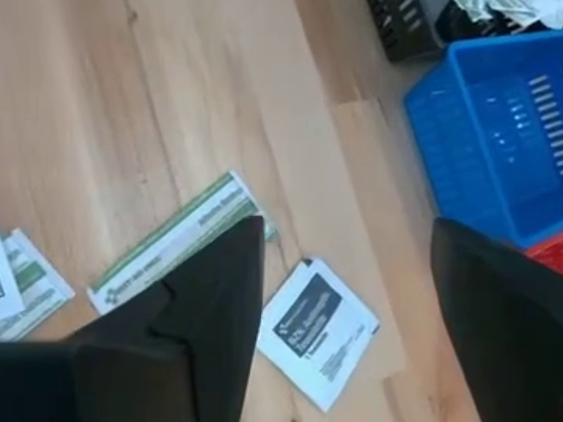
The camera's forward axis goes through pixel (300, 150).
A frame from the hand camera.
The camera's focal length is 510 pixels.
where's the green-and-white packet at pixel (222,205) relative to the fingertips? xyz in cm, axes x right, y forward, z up (-4.8, 13.3, -0.8)
